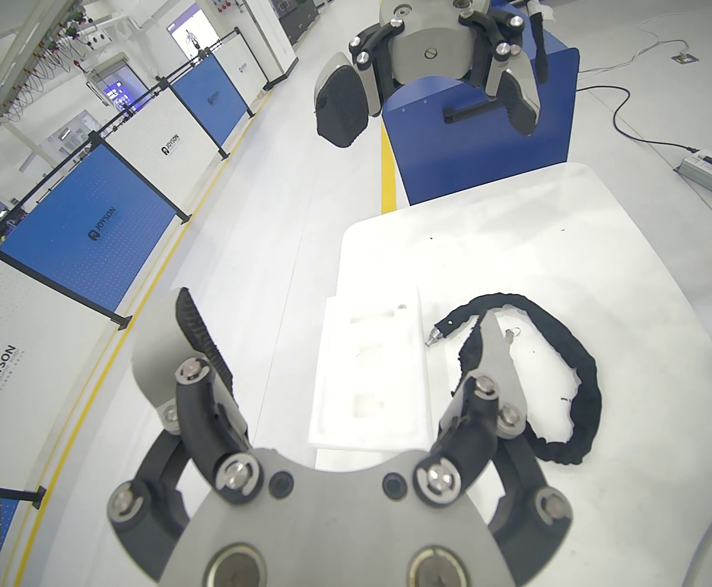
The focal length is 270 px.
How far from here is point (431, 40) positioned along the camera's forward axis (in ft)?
0.544

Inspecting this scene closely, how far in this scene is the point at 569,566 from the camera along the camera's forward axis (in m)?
0.262

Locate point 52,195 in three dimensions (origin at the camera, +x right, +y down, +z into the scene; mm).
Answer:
(-2454, -877, 2070)

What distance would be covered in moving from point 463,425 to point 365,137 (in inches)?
108.52

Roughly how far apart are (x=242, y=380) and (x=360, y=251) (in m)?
1.093

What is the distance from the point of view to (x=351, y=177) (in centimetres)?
209.6

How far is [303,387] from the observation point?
124.6 cm

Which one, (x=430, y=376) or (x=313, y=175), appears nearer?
(x=430, y=376)

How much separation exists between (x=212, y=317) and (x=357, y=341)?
5.405 feet

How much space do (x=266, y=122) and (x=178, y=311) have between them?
514.8 centimetres

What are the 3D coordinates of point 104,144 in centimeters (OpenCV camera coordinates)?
(-236.8, -154.2, 249.3)

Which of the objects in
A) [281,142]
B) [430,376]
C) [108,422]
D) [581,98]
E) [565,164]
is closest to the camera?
[430,376]

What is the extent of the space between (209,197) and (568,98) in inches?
146.01

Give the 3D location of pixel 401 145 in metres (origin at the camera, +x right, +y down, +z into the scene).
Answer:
(0.155, -0.390, 0.669)

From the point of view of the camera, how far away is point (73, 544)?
51.65 inches

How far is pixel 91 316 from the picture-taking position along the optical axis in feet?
7.460

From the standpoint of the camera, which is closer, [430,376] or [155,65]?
[430,376]

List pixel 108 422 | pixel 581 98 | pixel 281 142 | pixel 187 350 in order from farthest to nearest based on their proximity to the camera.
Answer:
pixel 281 142 → pixel 108 422 → pixel 581 98 → pixel 187 350

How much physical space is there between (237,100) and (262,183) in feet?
9.542

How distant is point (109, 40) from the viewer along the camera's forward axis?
12.530 feet

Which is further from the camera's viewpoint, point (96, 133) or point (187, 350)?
point (96, 133)

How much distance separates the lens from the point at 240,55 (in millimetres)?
4625

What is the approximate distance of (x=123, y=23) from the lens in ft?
12.773
